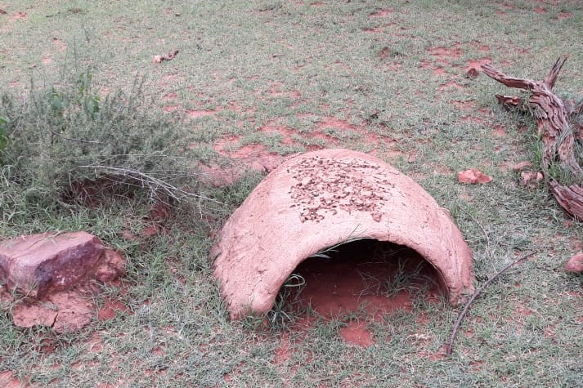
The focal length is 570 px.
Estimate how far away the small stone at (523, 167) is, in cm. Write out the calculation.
Endpoints: (512, 168), (532, 164)
Actual size ≈ 13.9 cm
Size in pixels = √((532 − 512)² + (168 − 164)²) = 20 px
Depth = focal length × actual size ÷ size in pixels = 570 × 13.9 ÷ 20 = 396.1 cm
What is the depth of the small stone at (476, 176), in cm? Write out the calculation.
Endpoints: (456, 177), (492, 177)
Actual size ≈ 22.9 cm
Size in pixels = 492 − 456 = 36 px
Depth = focal length × actual size ÷ size in pixels = 570 × 22.9 ÷ 36 = 362.6 cm
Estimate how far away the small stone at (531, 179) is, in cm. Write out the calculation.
Endpoints: (520, 177), (543, 177)
Actual size ≈ 15.1 cm
Size in pixels = 543 − 520 = 23 px
Depth = focal length × actual size ÷ size in pixels = 570 × 15.1 ÷ 23 = 374.2 cm
